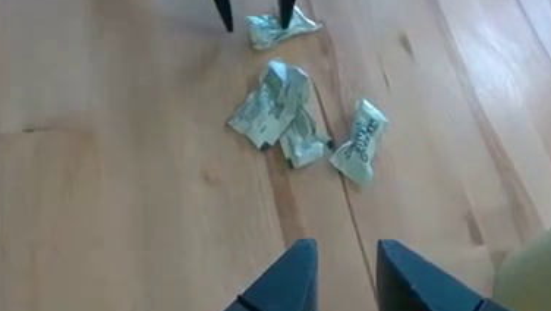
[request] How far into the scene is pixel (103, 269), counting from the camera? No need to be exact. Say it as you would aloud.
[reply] Twenty-three centimetres.
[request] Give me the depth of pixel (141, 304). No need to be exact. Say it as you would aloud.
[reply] Twenty-two centimetres.
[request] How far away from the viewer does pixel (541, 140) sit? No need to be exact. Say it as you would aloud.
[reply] Thirty-four centimetres.
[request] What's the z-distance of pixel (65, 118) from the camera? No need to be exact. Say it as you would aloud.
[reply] Twenty-five centimetres.
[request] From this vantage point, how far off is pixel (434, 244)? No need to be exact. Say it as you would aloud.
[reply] Twenty-eight centimetres.
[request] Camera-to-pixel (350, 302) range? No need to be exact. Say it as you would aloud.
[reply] Twenty-five centimetres.
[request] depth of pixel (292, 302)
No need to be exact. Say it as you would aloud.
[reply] Seven centimetres.
